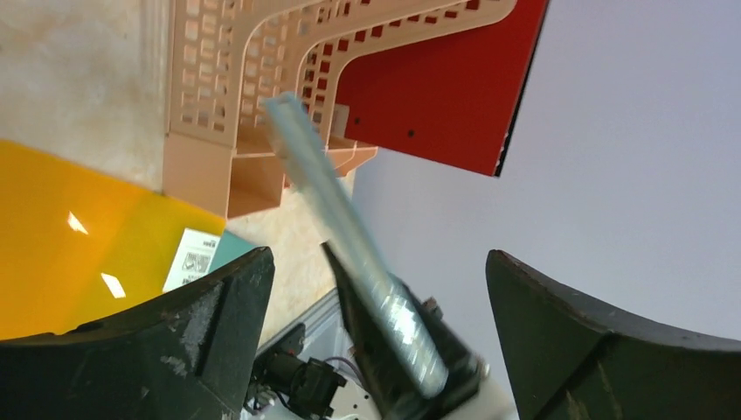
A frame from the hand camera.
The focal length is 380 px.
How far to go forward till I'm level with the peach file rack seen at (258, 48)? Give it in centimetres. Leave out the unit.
31.6
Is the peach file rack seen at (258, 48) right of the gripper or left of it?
left
